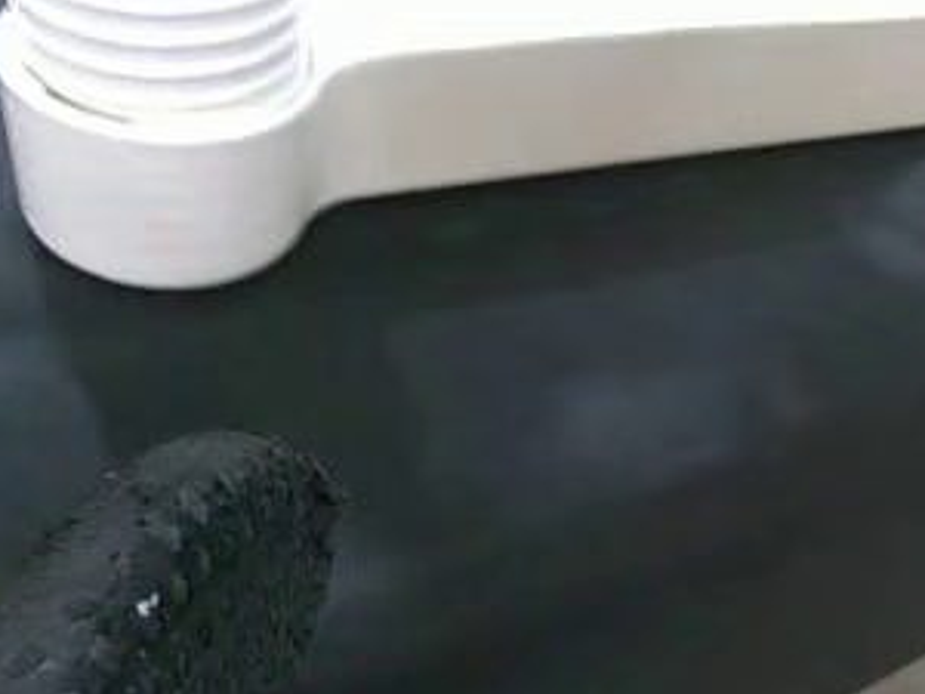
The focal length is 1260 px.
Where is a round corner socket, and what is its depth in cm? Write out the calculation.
Position in the image: (171, 202)
Edges: (8, 138), (312, 203)
Apparent size = √((312 - 8)² + (203 - 138)²) = 311 px
True size ≈ 5.5 cm
Distance = focal length × true size / apparent size = 1260 × 5.5 / 311 = 22.3 cm
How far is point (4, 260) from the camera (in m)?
0.235
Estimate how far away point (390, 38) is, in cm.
24.6
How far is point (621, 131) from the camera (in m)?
0.294
